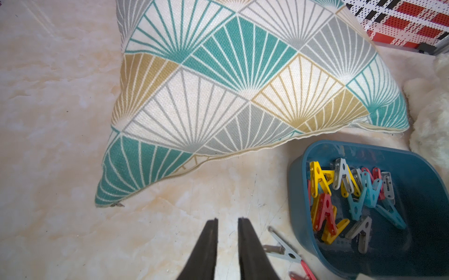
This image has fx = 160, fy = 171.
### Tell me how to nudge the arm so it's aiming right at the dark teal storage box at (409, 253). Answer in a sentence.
In the plane normal to the approach direction, the tool must move to align with the dark teal storage box by 0.308 metres right and 0.193 metres down.

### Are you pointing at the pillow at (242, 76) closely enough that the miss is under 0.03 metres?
no

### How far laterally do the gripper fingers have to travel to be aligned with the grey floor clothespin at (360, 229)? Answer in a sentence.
The left/right displacement of the grey floor clothespin at (360, 229) relative to the tool tip is 0.223 metres right.

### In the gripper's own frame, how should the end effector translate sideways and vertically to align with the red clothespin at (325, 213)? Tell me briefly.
Move 0.156 metres right and 0.123 metres down.

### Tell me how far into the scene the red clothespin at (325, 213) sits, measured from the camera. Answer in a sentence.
The red clothespin at (325, 213) has a depth from the camera of 0.249 metres.

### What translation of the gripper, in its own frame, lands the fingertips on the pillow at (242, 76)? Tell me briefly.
Move 0.016 metres right, 0.069 metres up and 0.102 metres forward.

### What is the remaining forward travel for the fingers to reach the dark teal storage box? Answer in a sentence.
Depth-wise, along the approach, the dark teal storage box lies in front of the fingers by 0.091 metres.

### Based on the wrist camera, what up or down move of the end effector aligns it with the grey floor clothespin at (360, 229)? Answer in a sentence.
From the hand camera's perspective, the grey floor clothespin at (360, 229) is offset from the gripper centerline by 0.155 metres down.

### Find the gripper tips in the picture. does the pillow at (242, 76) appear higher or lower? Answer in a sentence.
In the picture, the pillow at (242, 76) appears higher than the gripper tips.

